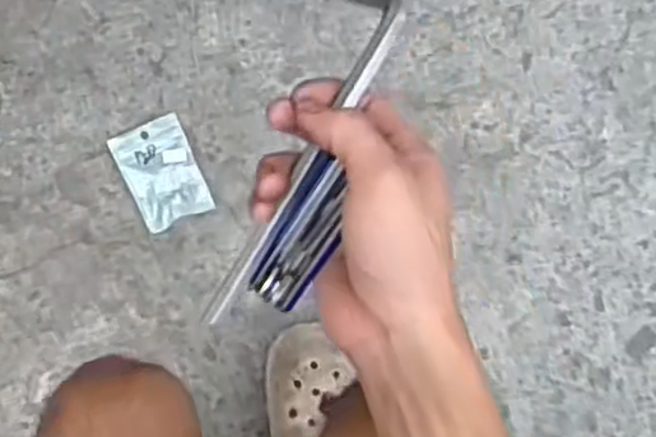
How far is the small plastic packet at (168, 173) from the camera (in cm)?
80.8
